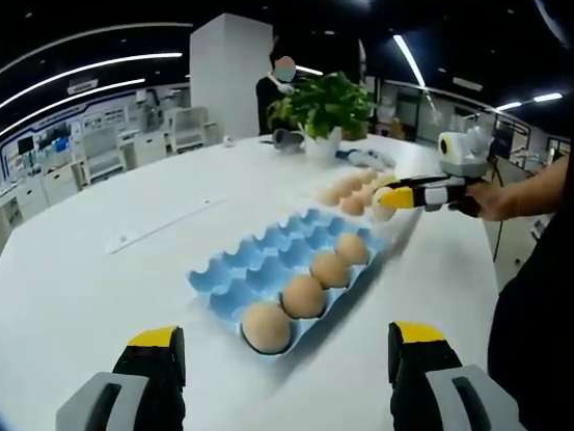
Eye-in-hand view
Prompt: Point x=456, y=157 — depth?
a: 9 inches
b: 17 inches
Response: a

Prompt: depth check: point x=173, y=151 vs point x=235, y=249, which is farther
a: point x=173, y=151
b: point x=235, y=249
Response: a

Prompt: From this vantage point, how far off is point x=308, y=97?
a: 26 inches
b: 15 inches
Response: a

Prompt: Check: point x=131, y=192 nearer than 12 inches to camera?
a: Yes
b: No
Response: b

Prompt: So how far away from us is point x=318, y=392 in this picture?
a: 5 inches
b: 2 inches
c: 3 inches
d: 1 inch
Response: a

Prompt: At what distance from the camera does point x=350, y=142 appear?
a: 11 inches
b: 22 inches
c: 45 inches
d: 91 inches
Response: c

